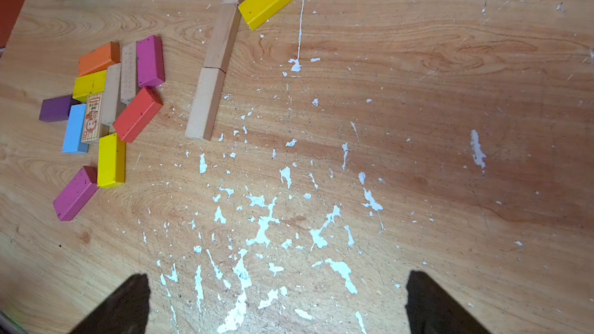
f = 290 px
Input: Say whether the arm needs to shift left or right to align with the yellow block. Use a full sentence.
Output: To reach the yellow block, the hand has to go left.
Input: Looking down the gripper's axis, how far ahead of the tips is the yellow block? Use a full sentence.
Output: The yellow block lies ahead of the gripper tips, along the gripper axis, by 28.2 cm.
